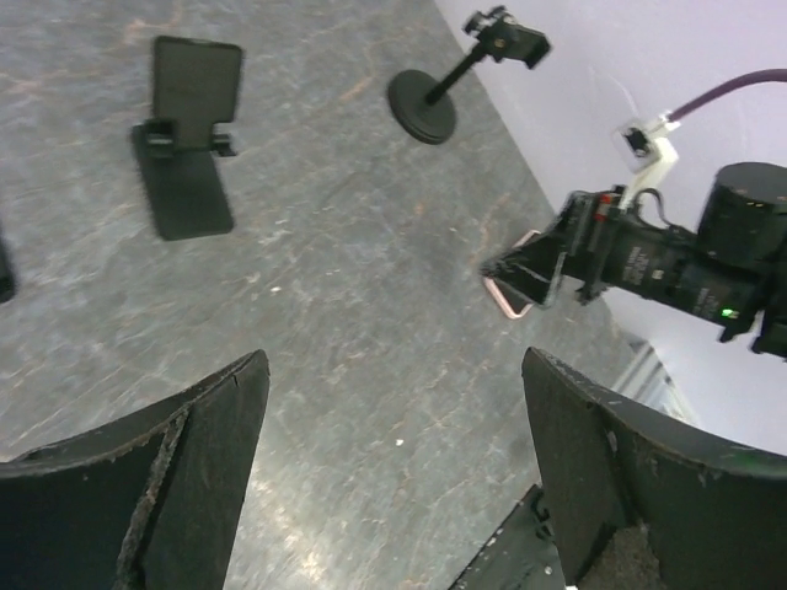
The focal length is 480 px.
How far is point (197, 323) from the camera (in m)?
0.429
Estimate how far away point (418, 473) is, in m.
0.507
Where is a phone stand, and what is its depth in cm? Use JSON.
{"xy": [194, 73], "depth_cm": 36.7}
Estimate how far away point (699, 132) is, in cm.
64.1
